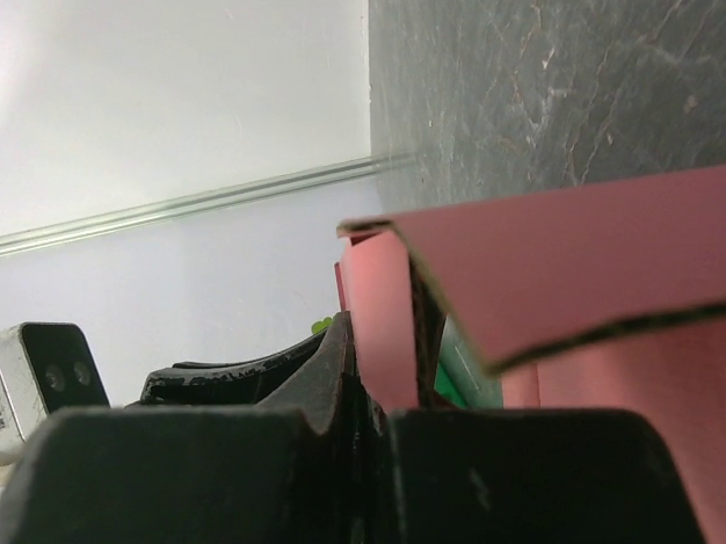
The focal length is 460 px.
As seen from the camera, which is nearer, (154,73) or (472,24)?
(472,24)

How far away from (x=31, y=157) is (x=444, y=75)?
670 millimetres

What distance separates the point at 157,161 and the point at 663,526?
825 millimetres

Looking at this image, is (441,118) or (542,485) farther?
(441,118)

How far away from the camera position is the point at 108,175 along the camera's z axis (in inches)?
29.67

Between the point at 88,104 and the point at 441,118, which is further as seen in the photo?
the point at 88,104

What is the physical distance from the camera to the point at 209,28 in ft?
1.649

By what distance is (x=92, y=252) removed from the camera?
88.2cm

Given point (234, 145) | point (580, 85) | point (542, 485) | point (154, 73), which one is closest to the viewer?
point (542, 485)

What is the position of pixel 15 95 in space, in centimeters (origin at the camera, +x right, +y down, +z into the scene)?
(-42.0, -21.3, 54.1)

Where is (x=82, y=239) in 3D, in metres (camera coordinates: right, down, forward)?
(-0.553, -0.064, 0.888)

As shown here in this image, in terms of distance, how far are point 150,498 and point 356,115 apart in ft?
2.461

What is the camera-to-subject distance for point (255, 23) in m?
0.508

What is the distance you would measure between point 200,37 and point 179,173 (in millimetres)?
330

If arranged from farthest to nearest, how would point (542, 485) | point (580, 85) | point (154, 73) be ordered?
point (154, 73) > point (580, 85) > point (542, 485)

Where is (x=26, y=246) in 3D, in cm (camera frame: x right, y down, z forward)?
(-65.8, -5.0, 87.5)

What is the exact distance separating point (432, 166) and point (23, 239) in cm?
88.4

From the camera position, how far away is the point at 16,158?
659 mm

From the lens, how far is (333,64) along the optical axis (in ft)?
1.965

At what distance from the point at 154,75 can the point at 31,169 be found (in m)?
0.305

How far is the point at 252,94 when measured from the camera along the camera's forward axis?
0.629 m

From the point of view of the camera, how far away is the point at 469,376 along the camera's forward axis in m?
0.389

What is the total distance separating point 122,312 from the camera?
85.7cm
